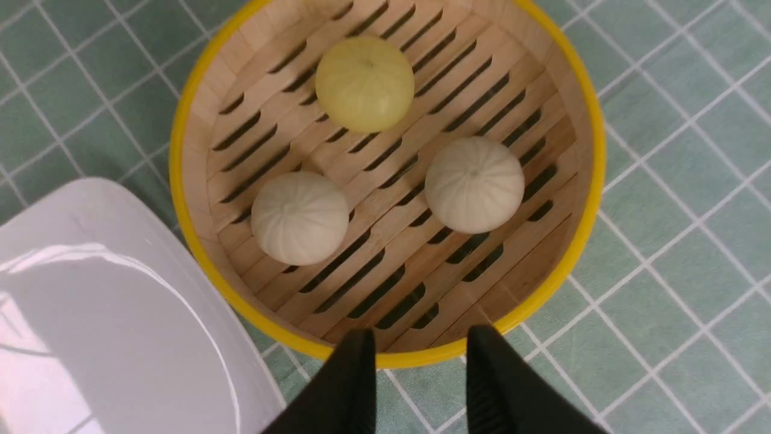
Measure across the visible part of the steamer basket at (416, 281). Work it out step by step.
Actual size ~ 22.1 cm
Opposite edges: (171, 183), (602, 183)
Apparent size = 602 - 171 = 431 px
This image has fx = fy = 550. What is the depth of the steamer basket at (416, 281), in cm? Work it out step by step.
Depth = focal length * actual size / apparent size = 550 * 22.1 / 431 = 28.2 cm
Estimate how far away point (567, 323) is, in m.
0.325
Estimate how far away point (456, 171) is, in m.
0.287
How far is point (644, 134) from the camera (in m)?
0.347
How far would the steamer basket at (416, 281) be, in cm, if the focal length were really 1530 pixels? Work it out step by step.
Depth = focal length * actual size / apparent size = 1530 * 22.1 / 431 = 78.5 cm
